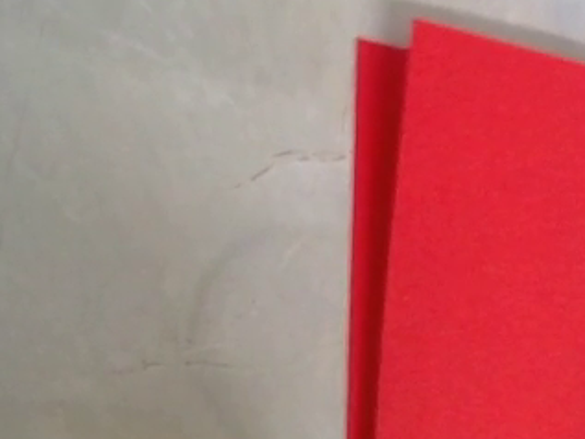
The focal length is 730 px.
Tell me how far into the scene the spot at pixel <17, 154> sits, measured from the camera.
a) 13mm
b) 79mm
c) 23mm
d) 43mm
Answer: b
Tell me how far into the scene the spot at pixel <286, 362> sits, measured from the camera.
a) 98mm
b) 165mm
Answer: a
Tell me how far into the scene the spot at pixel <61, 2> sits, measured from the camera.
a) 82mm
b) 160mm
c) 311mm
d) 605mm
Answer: a
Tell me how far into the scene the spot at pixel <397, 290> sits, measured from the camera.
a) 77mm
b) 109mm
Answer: b
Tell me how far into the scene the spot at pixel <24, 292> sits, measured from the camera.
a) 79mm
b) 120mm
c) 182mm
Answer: a
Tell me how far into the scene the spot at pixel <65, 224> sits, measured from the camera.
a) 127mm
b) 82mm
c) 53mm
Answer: b
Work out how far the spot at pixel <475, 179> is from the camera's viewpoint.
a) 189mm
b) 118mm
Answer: b
